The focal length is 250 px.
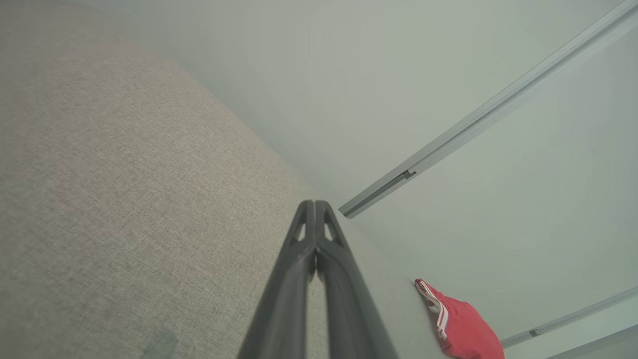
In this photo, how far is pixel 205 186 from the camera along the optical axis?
9.56 inches

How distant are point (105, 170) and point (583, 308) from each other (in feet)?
5.27

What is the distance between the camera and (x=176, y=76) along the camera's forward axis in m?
0.35

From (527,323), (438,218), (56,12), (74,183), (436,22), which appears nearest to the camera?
(74,183)

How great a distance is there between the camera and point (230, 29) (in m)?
0.59

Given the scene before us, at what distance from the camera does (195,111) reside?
322mm

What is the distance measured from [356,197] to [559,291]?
3.070 ft

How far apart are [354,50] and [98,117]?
54.7 cm

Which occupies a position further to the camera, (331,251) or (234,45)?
(234,45)

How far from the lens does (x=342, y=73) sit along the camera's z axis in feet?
2.07

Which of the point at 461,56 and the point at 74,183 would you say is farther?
the point at 461,56

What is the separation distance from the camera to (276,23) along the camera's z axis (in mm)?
587

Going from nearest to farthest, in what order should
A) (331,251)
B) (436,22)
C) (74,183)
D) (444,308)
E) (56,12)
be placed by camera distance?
(331,251) → (74,183) → (56,12) → (444,308) → (436,22)

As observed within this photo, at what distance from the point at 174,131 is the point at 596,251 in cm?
132.6

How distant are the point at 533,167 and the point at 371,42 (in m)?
0.60

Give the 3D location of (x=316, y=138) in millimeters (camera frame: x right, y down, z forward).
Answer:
(-6, -115, 707)

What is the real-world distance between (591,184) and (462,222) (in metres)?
0.39

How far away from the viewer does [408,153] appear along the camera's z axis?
0.72m

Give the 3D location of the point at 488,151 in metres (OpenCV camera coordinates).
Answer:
(0.485, -0.082, 0.709)

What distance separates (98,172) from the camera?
17.4cm

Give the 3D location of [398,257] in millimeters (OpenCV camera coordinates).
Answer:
(293, 285, 905)

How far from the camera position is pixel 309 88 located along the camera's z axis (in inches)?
25.52

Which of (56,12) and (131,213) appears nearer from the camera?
(131,213)
